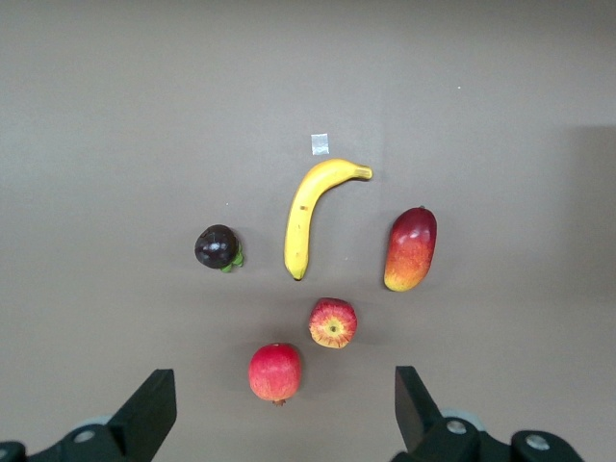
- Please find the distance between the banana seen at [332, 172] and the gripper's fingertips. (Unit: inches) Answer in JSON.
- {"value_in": 15.2}
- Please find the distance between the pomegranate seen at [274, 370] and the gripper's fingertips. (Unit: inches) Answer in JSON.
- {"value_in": 14.5}
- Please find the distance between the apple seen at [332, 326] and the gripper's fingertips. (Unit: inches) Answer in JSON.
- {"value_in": 13.8}
